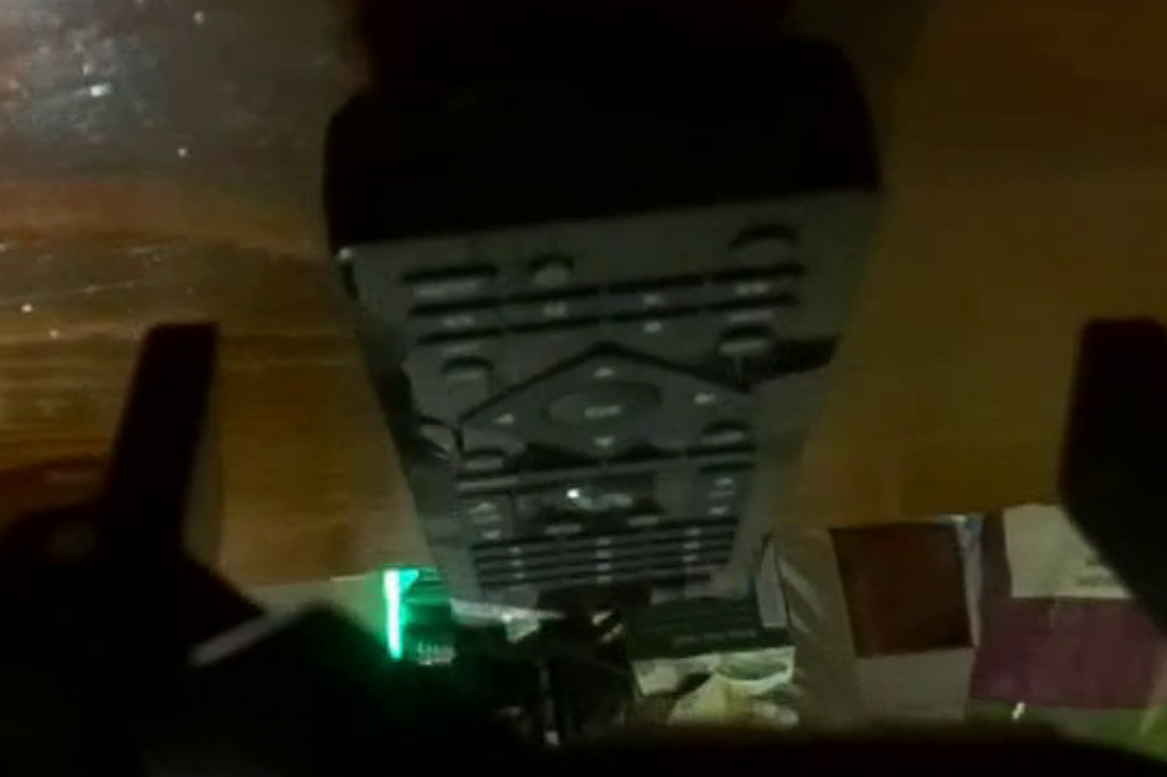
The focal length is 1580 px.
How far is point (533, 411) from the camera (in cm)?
18.6
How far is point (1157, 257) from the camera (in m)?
0.222
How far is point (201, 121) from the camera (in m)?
0.177
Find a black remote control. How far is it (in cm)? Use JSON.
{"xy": [600, 212], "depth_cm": 15.2}
